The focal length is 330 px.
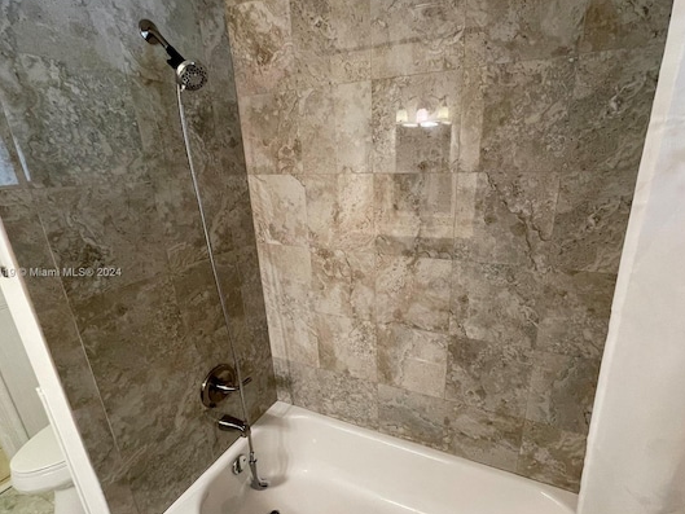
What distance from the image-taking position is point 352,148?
1.15 meters

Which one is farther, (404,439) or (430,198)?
(404,439)

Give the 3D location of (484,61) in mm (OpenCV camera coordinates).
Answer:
(399, -538, 913)

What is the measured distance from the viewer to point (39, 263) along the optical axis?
2.67 feet

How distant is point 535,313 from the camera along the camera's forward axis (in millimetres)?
989

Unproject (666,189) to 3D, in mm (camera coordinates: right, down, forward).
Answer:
(403, -83, 381)

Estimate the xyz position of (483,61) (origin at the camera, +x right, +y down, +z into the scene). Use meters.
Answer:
(0.40, -0.54, 0.91)

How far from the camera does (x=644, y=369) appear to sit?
422 mm

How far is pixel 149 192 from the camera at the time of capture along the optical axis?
104 centimetres

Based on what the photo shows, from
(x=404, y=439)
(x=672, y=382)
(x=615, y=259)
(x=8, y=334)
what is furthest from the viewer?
(x=8, y=334)

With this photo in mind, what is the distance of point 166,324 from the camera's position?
110cm

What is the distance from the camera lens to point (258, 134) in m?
1.32

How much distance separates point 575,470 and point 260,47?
1853 millimetres

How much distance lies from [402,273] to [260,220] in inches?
25.0

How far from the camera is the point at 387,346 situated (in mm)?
1276

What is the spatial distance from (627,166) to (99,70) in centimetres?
137

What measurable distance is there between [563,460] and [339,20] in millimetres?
1651

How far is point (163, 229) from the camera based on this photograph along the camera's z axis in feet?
3.54

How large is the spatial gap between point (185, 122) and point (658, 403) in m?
1.33

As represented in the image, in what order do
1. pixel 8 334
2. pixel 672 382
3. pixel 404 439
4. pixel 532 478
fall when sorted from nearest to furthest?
pixel 672 382, pixel 532 478, pixel 404 439, pixel 8 334

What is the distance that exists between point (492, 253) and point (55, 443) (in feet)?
6.30

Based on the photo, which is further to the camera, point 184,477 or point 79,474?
point 184,477
